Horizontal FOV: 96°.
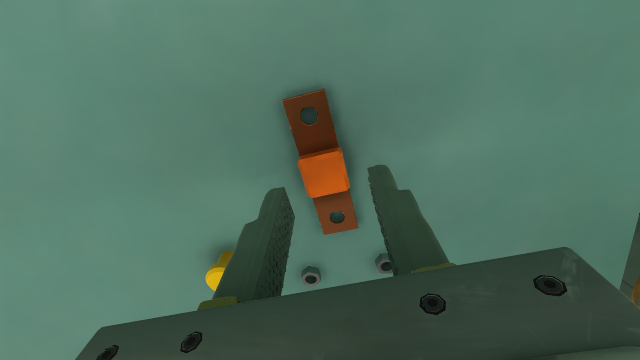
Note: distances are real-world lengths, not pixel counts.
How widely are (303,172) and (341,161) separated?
23 mm

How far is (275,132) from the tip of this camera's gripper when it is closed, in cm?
4.9

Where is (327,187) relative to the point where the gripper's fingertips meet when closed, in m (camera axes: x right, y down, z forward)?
(-0.001, -0.003, 0.017)

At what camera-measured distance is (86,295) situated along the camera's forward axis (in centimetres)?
23.4

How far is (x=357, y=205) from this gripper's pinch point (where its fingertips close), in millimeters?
43

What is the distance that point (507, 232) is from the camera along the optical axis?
0.645 feet

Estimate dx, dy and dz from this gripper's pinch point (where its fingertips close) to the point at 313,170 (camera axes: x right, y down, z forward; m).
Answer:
(-0.009, -0.012, 0.012)

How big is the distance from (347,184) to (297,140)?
0.127 feet

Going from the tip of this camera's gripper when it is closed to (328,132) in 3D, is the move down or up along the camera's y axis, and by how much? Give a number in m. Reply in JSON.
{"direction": "up", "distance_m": 0.034}

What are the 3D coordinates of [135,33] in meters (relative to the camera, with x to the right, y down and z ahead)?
(-0.094, -0.075, 0.147)

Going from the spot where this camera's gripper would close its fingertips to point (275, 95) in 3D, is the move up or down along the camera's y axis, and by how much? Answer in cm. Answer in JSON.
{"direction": "up", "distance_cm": 5.4}

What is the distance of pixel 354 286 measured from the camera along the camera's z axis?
63 millimetres

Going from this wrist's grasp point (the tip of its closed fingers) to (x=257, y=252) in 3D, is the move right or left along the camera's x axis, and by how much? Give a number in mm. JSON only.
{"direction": "left", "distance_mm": 28}

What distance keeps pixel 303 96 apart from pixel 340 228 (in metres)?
0.089

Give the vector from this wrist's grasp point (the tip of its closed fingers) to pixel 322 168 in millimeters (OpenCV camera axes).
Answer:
(-4, -14, 12)

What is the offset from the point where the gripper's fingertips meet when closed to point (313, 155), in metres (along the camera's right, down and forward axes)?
(-0.009, -0.021, 0.012)

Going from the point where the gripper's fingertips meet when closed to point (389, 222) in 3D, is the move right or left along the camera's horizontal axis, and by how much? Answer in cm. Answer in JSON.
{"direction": "right", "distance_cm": 1.9}

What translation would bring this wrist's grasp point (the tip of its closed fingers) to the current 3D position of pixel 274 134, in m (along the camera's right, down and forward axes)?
(-0.032, -0.034, 0.017)

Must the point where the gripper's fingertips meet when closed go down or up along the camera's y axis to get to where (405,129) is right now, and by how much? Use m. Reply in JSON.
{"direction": "up", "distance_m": 0.036}

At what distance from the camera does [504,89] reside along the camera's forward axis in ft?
0.509
